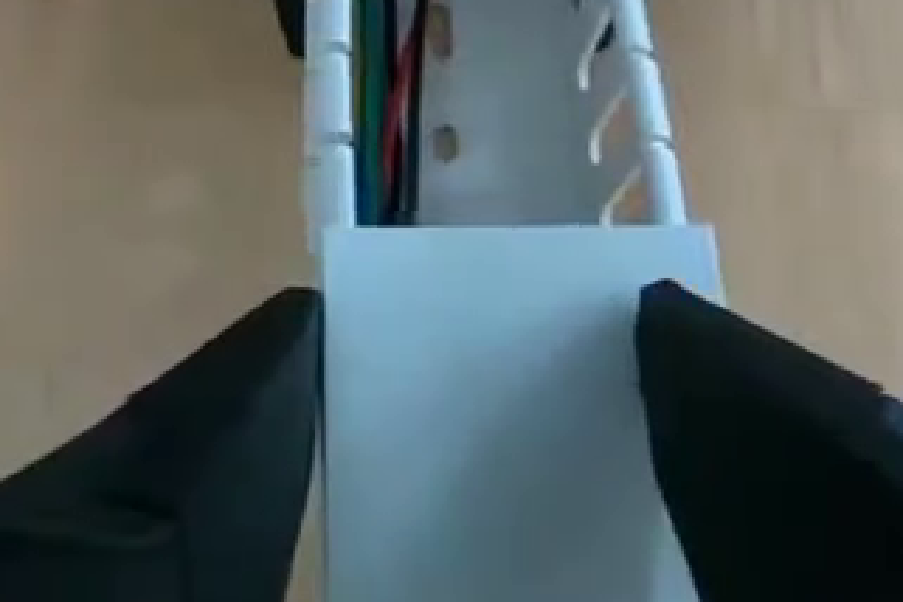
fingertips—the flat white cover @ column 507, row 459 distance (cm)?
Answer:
1.4
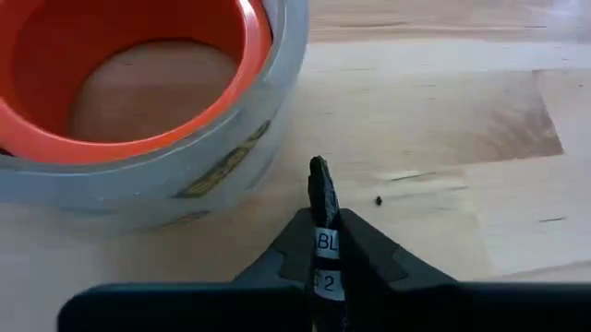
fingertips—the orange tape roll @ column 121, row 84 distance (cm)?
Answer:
9.4
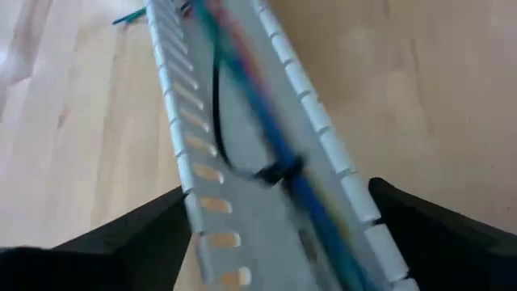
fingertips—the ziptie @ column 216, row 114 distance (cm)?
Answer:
6.2
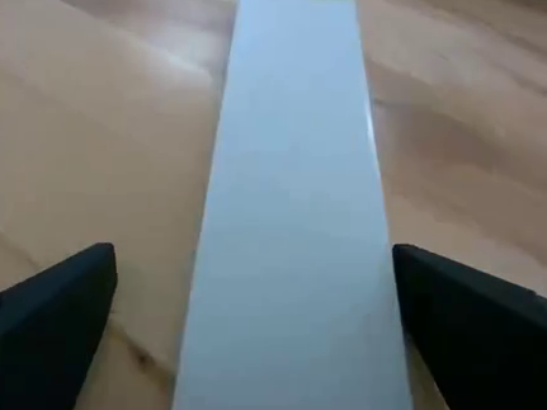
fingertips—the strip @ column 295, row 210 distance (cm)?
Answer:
1.7
